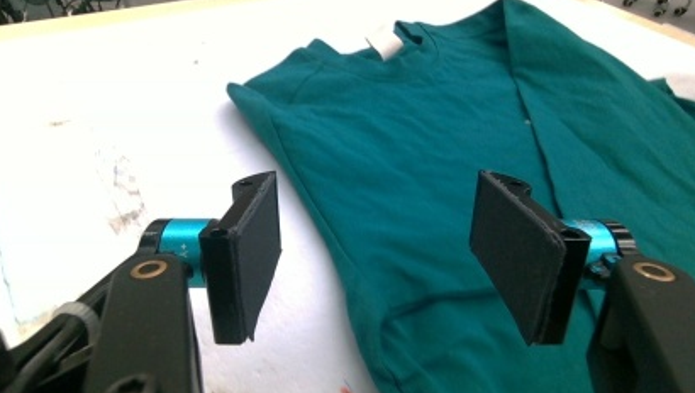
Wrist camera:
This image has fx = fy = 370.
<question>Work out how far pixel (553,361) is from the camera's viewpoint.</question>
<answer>about 15.7 centimeters</answer>
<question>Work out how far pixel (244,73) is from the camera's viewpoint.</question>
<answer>about 28.5 centimeters</answer>
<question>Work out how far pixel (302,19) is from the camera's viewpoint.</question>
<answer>about 36.9 centimeters</answer>
